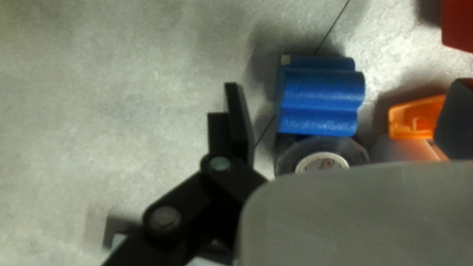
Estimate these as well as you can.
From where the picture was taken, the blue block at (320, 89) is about 7.1in away.
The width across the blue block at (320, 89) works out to 1.7in.
